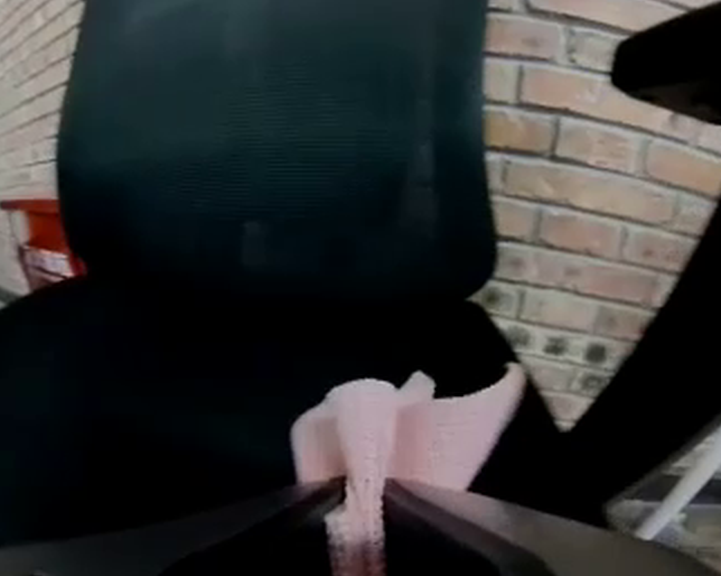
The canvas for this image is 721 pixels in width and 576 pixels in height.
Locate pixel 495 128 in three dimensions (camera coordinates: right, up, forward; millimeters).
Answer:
(177, 211, 409)

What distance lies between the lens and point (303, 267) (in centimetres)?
32.9

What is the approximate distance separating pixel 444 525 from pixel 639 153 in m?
0.510

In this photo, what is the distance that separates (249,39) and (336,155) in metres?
0.154

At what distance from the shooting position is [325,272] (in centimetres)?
33.0

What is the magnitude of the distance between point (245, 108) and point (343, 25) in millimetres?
120

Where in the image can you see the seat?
[86,404]

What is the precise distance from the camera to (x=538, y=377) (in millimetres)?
522

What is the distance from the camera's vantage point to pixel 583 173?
15.41 inches

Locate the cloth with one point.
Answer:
(390, 420)

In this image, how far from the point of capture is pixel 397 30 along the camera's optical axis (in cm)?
26.4

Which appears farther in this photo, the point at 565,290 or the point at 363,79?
the point at 565,290

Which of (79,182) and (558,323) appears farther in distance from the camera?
(558,323)

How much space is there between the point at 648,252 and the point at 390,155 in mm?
402

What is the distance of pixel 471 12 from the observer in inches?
9.87

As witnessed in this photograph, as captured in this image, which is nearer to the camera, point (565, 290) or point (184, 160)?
point (184, 160)

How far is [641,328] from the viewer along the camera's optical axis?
43.4 centimetres

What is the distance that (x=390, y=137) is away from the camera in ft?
0.916

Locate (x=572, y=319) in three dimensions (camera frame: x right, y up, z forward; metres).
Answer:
(0.323, -0.045, 0.467)
